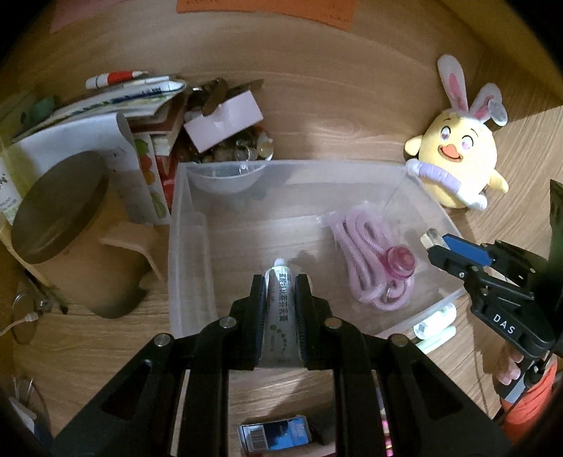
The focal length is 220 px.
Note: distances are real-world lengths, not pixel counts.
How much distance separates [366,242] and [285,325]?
0.471 feet

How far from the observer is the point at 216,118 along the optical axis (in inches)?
6.90

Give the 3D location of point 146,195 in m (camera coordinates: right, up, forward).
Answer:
(-0.118, 0.028, 0.163)

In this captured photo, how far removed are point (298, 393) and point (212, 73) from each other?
0.32 meters

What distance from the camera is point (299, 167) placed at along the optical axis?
190 mm

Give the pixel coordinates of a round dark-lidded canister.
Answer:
(60, 207)

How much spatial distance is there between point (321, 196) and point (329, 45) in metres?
0.20

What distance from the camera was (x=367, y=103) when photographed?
27.1cm

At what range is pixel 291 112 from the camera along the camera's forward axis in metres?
0.26

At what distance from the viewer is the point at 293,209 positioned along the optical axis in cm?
23.4

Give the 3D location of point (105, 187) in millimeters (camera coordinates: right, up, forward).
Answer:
(-102, 23, 92)

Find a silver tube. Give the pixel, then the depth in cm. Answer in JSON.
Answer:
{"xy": [280, 316], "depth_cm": 9.5}

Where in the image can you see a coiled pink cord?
(366, 260)

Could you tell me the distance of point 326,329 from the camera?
72 mm

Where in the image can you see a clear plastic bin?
(176,229)

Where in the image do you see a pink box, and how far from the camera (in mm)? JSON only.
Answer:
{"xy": [225, 121], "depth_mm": 180}

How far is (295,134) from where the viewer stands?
0.29m

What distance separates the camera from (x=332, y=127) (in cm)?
29.5

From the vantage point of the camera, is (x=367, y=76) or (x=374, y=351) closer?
(x=374, y=351)

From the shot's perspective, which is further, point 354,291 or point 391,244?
point 391,244

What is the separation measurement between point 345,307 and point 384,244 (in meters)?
0.08

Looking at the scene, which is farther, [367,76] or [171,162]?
[367,76]

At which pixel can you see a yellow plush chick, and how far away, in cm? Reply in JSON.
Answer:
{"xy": [457, 155], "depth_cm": 24.1}
